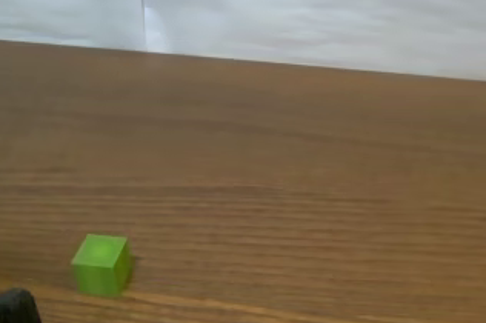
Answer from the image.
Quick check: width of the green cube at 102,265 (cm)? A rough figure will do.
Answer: Just about 4 centimetres.
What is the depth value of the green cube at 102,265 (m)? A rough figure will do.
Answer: It's about 0.31 metres away.
